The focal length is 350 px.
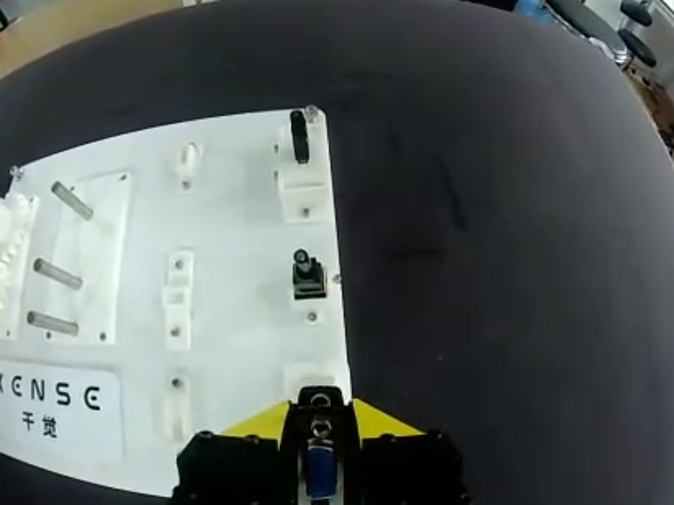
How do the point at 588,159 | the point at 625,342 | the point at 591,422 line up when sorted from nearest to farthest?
the point at 591,422
the point at 625,342
the point at 588,159

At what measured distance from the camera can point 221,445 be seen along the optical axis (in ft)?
0.246

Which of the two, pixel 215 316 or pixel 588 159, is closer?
pixel 215 316

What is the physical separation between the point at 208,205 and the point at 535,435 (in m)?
0.257

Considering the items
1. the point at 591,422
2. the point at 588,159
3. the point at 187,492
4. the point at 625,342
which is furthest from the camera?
the point at 588,159

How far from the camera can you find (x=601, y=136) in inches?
10.52

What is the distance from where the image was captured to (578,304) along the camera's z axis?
0.204 metres

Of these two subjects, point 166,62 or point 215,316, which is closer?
point 215,316

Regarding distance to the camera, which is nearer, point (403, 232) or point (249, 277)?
point (249, 277)

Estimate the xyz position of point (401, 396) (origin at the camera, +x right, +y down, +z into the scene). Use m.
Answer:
(0.036, 0.080, 0.180)

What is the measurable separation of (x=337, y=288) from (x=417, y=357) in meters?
0.061

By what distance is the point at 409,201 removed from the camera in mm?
223

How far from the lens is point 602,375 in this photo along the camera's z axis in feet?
0.610

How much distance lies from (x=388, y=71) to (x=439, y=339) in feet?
0.731

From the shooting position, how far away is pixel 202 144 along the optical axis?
0.225m

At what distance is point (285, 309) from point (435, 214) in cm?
11.4

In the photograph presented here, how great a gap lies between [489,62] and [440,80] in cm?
7.7

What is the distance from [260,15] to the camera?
299 millimetres

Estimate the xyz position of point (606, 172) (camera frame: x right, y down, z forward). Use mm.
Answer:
(254, -82, 250)

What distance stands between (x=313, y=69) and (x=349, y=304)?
0.201 meters

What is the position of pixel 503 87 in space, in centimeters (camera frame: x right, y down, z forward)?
(15.6, -16.0, 27.5)

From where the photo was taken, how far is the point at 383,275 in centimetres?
20.5

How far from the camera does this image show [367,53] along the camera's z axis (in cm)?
27.8
